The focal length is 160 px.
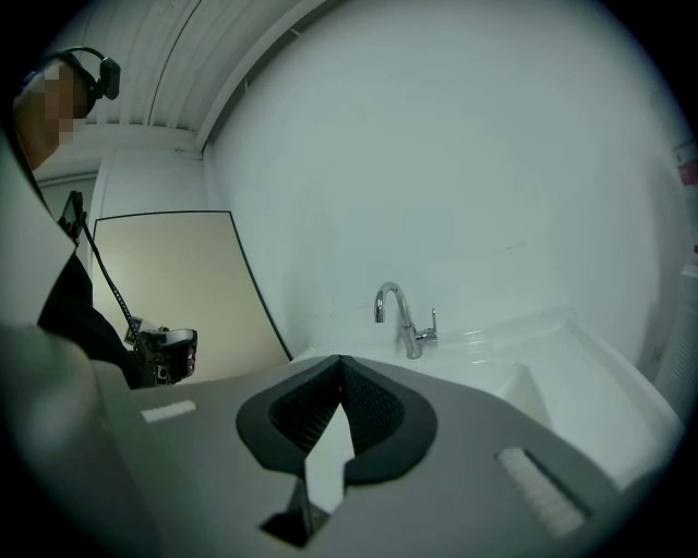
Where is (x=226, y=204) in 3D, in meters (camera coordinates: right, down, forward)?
(-0.921, -0.550, 1.062)

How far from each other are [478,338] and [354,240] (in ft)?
1.728

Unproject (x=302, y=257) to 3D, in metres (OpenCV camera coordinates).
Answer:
(-0.194, -0.079, 0.736)

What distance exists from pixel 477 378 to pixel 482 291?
24.4 cm

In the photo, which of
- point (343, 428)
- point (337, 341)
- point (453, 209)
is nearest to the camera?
point (343, 428)

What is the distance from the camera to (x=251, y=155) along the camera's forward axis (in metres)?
0.832

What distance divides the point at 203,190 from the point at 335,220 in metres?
1.543

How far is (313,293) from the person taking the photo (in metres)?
0.741

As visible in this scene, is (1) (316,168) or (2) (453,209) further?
(1) (316,168)

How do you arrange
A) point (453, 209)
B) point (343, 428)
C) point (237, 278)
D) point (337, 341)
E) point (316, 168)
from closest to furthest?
point (343, 428) → point (453, 209) → point (316, 168) → point (337, 341) → point (237, 278)

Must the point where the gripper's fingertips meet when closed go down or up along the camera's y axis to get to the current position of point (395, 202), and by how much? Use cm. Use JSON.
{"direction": "up", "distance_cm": 28.7}

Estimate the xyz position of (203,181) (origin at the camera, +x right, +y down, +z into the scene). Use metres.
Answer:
(-1.384, -0.917, 1.184)

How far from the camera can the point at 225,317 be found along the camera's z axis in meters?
0.759

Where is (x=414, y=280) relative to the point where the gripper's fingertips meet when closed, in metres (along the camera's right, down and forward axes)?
(0.231, -0.035, 0.399)

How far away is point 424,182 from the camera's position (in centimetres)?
43.3

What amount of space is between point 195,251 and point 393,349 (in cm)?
113.7

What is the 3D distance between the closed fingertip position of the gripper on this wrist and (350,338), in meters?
0.613

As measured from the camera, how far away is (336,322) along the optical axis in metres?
0.702

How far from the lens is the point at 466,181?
372 millimetres

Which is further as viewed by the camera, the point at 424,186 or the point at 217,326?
the point at 217,326

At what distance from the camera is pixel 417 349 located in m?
0.469

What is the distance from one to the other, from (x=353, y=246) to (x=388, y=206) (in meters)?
0.187

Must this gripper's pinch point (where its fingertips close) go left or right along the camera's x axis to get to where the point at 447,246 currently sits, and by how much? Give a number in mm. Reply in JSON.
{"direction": "right", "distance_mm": 309}

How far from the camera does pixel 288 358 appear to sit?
92.0cm

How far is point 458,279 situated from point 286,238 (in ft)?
2.414

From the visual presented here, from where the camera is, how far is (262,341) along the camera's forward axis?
853 mm
